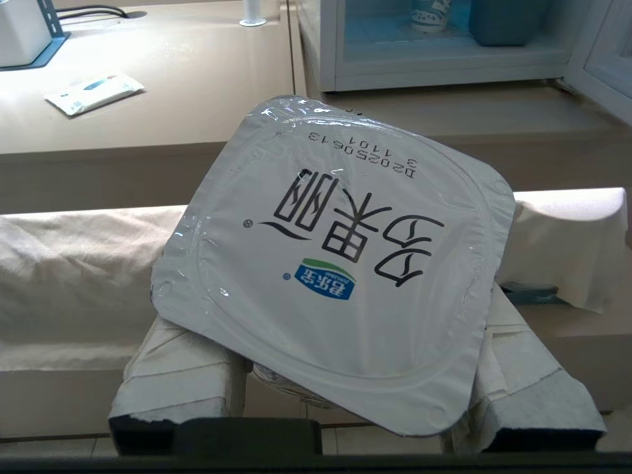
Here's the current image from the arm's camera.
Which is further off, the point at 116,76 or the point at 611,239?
the point at 611,239

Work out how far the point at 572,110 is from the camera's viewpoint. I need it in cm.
59.8 centimeters

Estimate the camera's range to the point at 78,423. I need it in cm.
104.8 centimeters

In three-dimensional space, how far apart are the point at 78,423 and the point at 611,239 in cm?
128.4 centimeters

